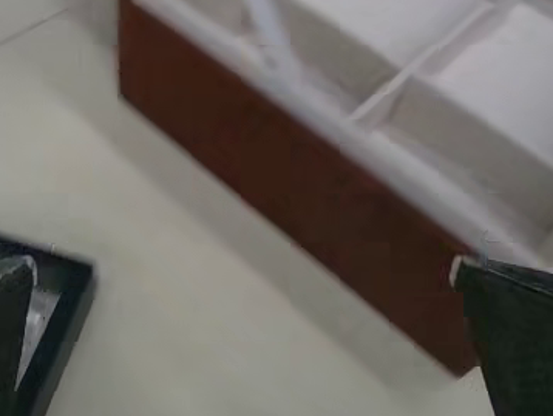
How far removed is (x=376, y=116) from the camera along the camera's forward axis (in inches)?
9.60

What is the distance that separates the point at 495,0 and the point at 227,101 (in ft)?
0.514

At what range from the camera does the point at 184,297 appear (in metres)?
0.204

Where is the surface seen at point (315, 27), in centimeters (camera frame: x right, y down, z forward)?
(1.6, -7.5, 25.8)

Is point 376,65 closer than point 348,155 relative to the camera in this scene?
No

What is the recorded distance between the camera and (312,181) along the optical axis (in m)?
0.196

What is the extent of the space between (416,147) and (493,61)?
0.252 feet

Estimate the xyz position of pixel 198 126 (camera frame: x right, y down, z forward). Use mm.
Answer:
(-28, -30, 220)

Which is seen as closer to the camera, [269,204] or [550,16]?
[269,204]

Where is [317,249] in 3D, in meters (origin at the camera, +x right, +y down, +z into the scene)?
(0.014, 0.015, 0.216)

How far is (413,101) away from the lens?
0.812 feet

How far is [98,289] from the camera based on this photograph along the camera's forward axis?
7.80 inches

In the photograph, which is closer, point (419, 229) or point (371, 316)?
point (419, 229)

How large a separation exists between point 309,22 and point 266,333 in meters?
0.132

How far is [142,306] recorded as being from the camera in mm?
198

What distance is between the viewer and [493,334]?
0.093 metres

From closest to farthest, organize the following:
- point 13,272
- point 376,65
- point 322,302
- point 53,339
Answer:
point 13,272, point 53,339, point 322,302, point 376,65

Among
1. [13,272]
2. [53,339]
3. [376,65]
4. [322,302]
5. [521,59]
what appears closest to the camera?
[13,272]

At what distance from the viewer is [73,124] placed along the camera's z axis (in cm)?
23.7

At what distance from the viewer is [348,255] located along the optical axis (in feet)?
0.676

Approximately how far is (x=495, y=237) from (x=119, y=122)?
0.480ft

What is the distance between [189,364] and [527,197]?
14.2 cm

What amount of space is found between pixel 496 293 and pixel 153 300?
0.430 feet
